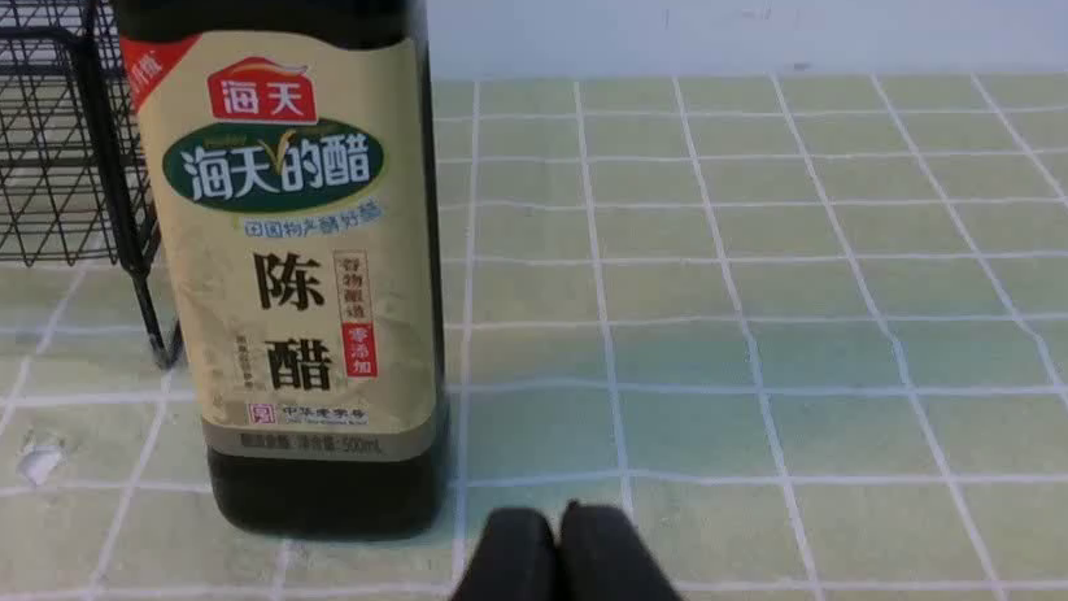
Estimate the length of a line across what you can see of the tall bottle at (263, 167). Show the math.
Real span ≈ 6.4 cm
Edges: (151, 173), (432, 159)
Span in the image = √((432 − 151)² + (173 − 159)²) = 281 px
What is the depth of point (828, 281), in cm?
44.9
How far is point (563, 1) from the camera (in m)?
0.591
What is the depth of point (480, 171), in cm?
52.4
